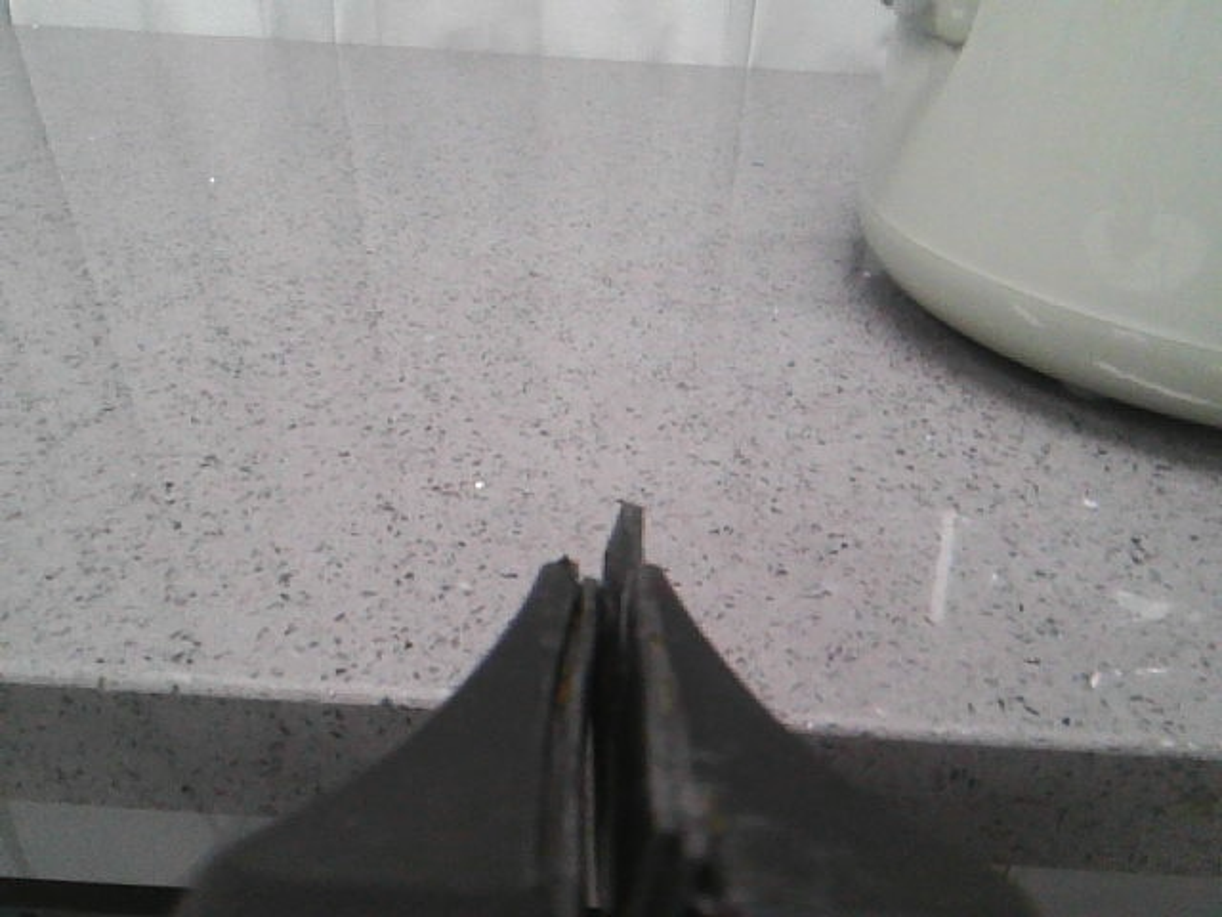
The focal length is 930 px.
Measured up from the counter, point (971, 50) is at 9.5 cm.
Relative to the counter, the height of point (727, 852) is 8.7 cm.
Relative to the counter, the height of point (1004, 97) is 8.6 cm.
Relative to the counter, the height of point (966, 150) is 6.9 cm.
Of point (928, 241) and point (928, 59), point (928, 59) is higher.
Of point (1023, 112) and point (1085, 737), point (1023, 112) is higher.
